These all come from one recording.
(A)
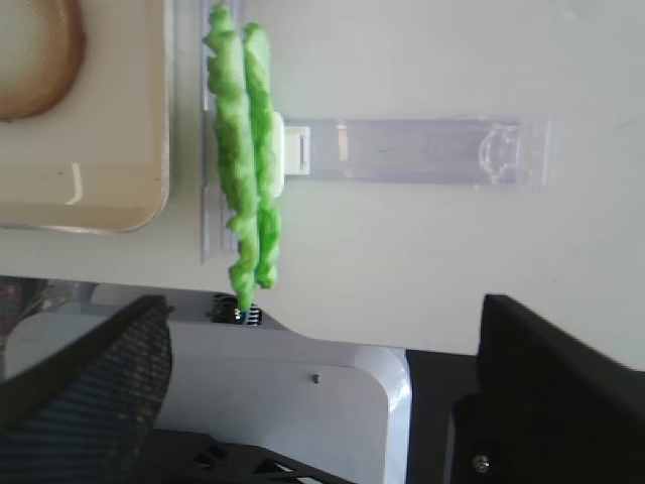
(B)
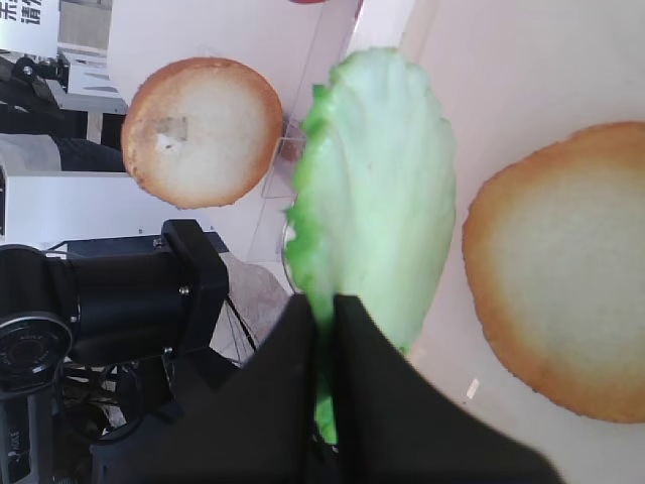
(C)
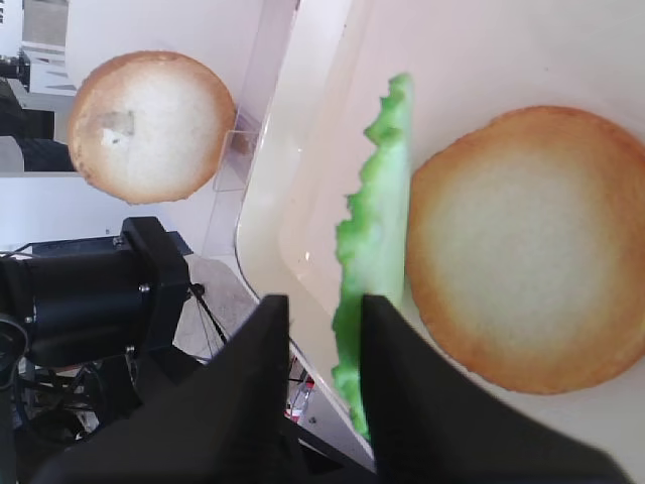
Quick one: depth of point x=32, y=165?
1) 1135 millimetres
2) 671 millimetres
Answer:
1)
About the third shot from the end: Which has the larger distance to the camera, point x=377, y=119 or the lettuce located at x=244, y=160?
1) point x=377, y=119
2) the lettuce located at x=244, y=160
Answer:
1)
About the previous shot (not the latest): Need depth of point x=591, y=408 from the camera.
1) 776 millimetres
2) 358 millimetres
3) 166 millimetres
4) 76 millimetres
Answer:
3)
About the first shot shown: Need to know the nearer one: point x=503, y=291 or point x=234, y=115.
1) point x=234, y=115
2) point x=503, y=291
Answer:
1)
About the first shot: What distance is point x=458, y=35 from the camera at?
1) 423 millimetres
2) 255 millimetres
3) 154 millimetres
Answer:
2)
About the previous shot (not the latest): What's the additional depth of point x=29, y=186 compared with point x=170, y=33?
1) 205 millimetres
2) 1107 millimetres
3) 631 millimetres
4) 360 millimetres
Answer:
4)
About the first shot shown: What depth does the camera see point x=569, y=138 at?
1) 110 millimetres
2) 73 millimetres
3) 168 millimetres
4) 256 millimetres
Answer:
4)
